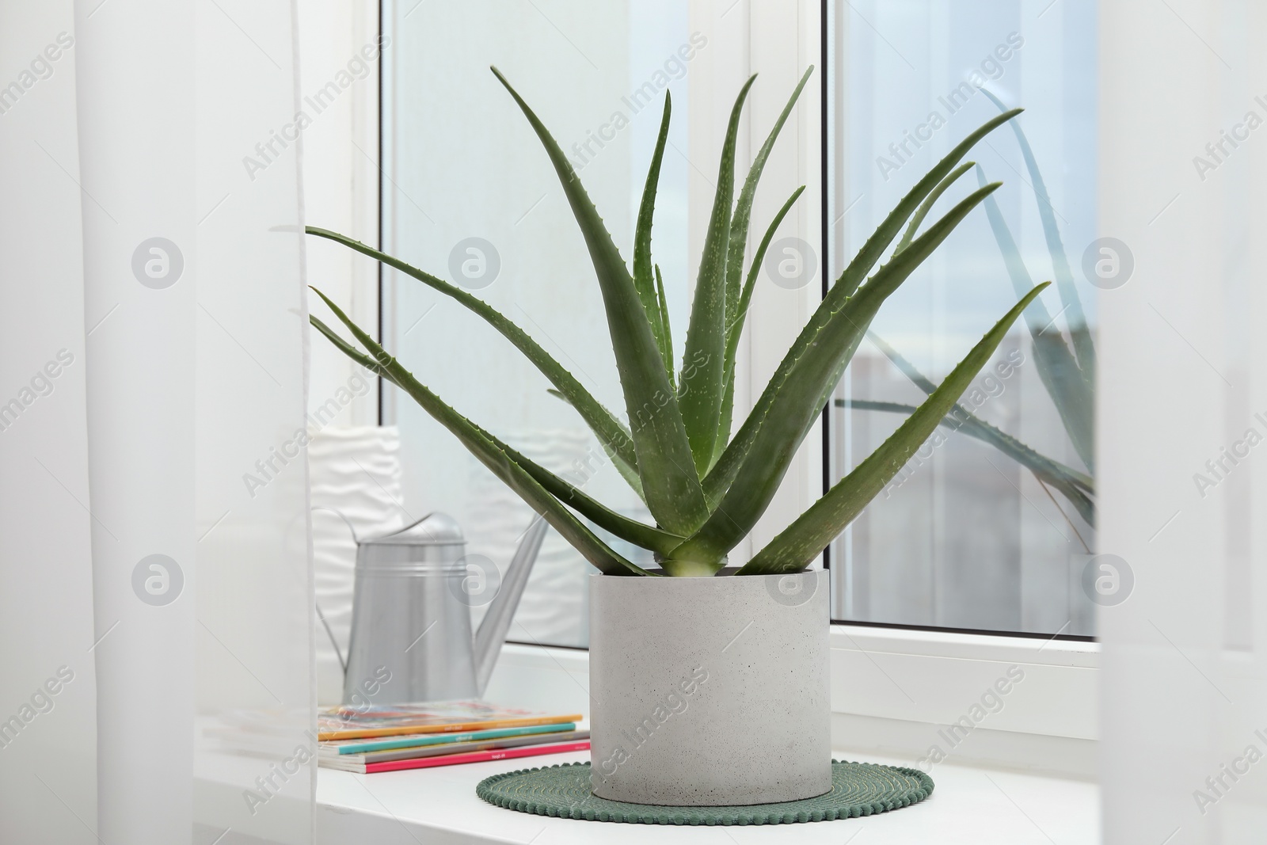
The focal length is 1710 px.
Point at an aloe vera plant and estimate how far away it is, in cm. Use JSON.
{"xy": [698, 397], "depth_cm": 129.2}
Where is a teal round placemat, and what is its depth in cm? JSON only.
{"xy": [825, 806], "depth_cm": 124.2}
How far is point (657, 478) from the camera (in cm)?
124.6
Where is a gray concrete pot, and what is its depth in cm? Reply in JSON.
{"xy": [709, 690], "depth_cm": 124.0}
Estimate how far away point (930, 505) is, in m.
1.57
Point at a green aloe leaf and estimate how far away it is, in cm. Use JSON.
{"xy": [633, 360], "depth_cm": 123.1}
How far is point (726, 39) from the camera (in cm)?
174.9
